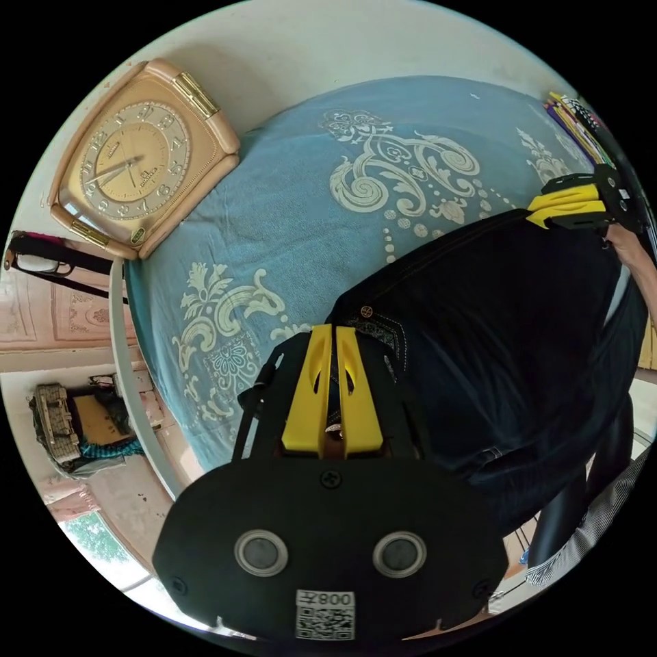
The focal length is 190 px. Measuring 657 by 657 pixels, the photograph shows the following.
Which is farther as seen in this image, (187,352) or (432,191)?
(187,352)

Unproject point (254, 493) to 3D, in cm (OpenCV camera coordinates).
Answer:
(-2.3, 4.7, 4.2)

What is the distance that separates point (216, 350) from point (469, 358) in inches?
12.89

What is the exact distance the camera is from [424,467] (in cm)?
4.8

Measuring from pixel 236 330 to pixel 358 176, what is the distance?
0.267 m

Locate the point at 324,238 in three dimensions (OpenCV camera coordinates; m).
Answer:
(-0.010, -0.116, 0.219)

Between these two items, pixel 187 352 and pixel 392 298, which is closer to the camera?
pixel 392 298

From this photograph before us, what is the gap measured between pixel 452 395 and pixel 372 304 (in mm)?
132

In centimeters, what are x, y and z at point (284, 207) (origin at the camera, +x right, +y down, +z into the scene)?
(-6.6, -17.5, 22.9)

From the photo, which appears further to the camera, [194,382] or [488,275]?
[194,382]

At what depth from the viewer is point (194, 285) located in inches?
10.53

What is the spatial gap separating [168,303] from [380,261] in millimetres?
375

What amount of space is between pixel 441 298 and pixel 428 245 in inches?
2.37

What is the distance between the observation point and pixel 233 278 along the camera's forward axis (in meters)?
0.249

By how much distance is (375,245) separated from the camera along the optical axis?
8.10 inches

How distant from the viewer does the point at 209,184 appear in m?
0.253

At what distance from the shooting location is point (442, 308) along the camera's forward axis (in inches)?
7.07

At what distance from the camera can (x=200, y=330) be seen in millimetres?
264

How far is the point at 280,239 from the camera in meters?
0.231

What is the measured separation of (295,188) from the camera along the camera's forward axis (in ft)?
0.737

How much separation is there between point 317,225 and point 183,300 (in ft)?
0.852
